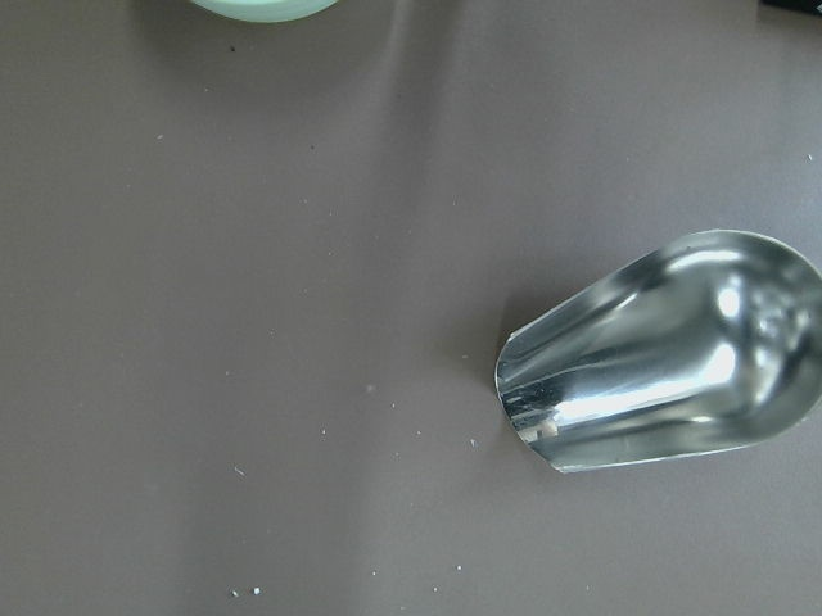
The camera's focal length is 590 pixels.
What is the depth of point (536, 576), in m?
0.297
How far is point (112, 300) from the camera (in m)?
0.301
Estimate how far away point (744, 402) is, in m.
0.267
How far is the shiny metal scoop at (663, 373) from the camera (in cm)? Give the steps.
True size ≈ 9.5 cm
Opposite edges: (647, 254), (675, 457)
Size in pixels = √((675 − 647)² + (457 − 254)²) = 205 px
Depth = focal length × true size ÷ size in pixels = 590 × 9.5 ÷ 205 = 27.3 cm
